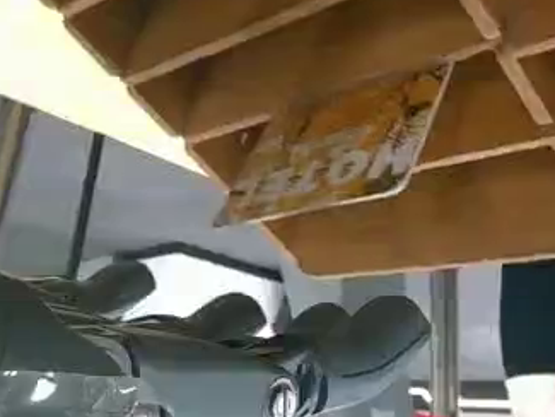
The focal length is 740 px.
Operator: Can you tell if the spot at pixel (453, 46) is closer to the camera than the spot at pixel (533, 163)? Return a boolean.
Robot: true
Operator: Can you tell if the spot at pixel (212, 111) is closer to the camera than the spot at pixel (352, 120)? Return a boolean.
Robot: false
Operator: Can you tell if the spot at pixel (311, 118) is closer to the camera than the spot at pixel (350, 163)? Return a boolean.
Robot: false
